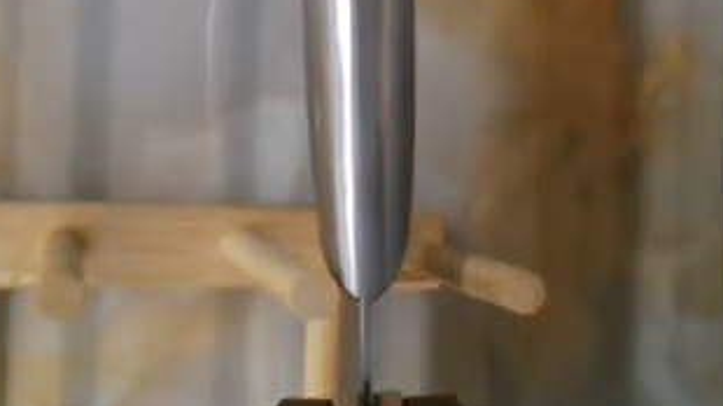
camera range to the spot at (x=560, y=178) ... 0.318 metres.
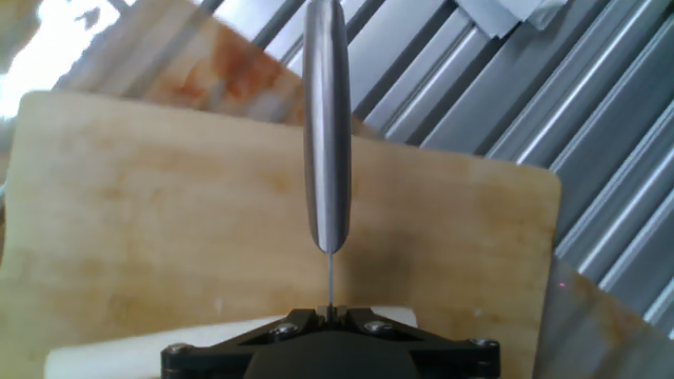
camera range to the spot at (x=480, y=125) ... 0.321 metres.
